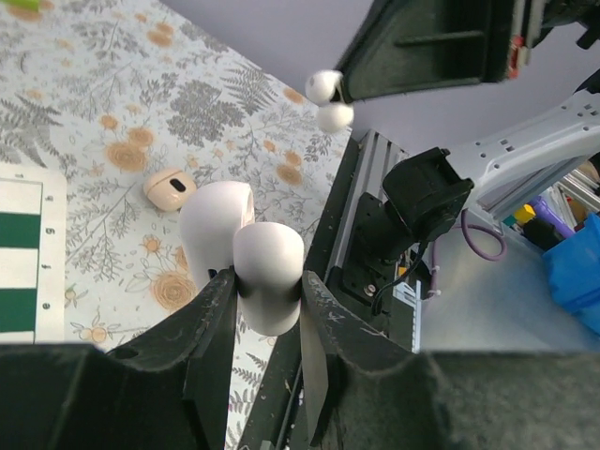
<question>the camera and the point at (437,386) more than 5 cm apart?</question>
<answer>No.</answer>
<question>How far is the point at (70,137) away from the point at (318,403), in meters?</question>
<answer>Looks like 0.434 m.</answer>
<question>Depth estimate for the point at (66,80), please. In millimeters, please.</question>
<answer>Its depth is about 462 mm.</answer>
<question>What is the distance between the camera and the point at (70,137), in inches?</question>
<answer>It's 16.3 in away.</answer>
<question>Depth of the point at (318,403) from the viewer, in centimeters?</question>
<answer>The camera is 8.3 cm from the point at (318,403).</answer>
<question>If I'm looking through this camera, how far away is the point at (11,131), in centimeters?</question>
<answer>Roughly 38.0 cm.</answer>
